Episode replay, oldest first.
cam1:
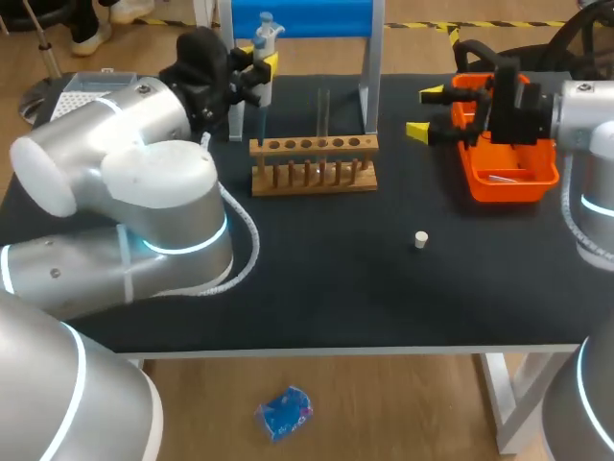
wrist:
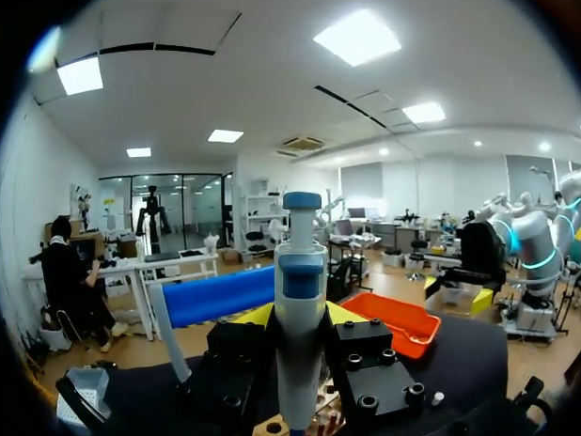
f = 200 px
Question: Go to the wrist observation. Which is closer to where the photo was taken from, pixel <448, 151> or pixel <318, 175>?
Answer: Pixel <448, 151>

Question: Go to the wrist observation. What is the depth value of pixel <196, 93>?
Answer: About 1.93 m

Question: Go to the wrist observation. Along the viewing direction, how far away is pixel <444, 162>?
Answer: About 3.69 m

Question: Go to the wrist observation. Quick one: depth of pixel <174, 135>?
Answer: About 3.10 m

